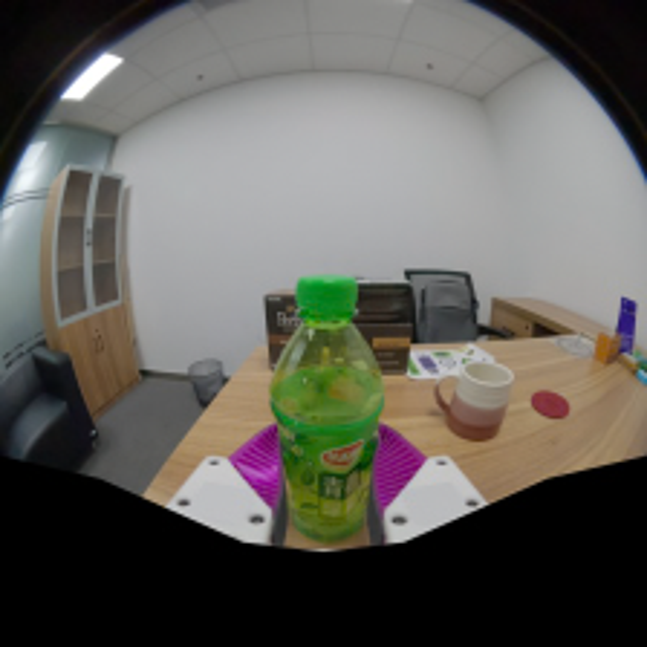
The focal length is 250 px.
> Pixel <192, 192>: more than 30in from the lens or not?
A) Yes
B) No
A) Yes
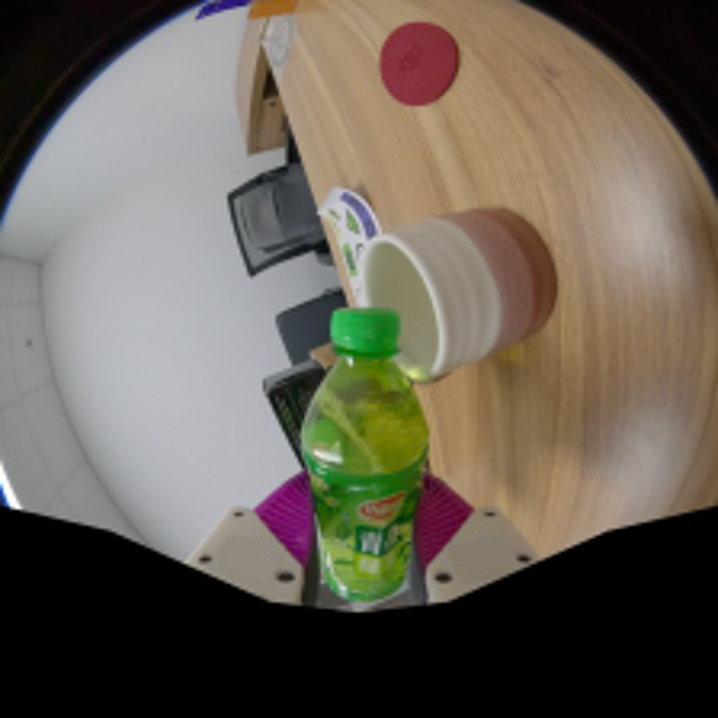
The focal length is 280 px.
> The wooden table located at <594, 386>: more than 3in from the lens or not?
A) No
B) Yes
B) Yes
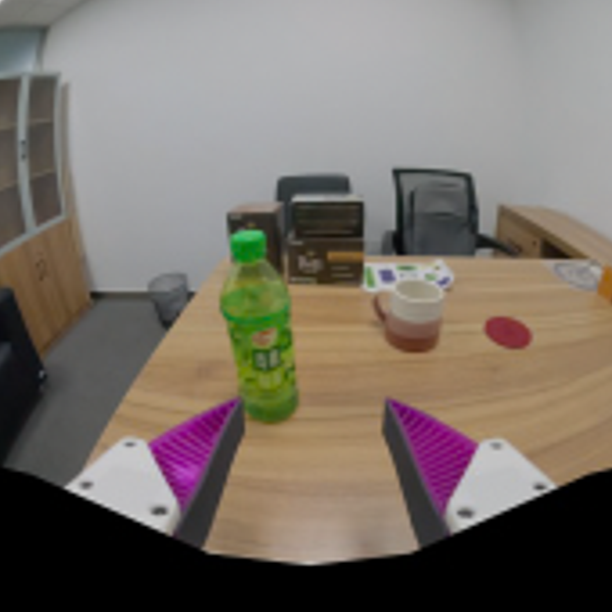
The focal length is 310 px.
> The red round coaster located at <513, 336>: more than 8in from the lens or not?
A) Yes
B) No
A) Yes
